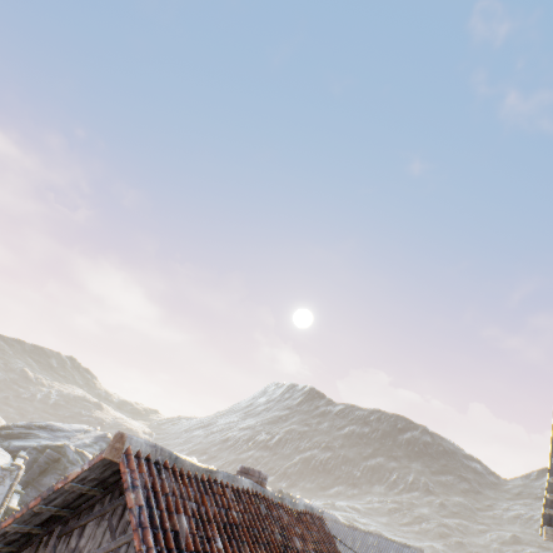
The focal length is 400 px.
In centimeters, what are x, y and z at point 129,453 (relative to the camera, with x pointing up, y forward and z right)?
(-206, 435, -172)

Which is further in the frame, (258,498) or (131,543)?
(258,498)

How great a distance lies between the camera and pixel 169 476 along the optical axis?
4812 mm

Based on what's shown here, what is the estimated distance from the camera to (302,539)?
764 centimetres

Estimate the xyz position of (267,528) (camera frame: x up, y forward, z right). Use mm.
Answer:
(-4280, 6437, -190)

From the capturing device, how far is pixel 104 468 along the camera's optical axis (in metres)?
4.54

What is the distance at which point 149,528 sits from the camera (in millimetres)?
3805

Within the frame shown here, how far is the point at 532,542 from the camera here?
8018 centimetres

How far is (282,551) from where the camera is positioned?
20.8 feet

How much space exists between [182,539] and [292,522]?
4337 millimetres

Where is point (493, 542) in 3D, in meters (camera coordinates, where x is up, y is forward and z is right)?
(-52.93, 78.74, 42.29)

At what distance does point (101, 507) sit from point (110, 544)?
51 centimetres

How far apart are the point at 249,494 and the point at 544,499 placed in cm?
618

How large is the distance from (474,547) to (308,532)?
8959 centimetres

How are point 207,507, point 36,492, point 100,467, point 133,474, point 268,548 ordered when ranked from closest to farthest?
point 133,474, point 100,467, point 207,507, point 268,548, point 36,492

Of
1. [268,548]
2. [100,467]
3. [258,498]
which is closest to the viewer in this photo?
[100,467]

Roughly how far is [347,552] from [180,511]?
3094 cm

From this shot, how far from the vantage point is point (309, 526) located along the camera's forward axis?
8708mm

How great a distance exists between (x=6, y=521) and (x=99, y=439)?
38755mm

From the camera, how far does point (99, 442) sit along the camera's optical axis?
123 feet

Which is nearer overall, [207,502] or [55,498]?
[55,498]

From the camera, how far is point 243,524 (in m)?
5.75

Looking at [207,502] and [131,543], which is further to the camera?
[207,502]
